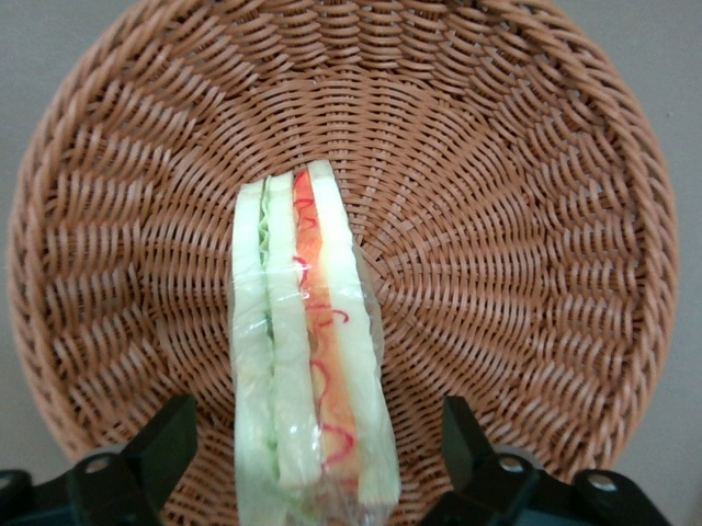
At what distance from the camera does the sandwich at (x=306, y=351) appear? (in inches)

5.4 in

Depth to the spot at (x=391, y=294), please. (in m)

0.228 m

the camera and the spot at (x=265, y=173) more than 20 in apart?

No

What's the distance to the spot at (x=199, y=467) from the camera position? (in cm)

21.6 cm

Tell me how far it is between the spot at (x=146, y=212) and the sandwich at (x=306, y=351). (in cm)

13.6 cm

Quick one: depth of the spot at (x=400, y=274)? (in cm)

22.7 cm

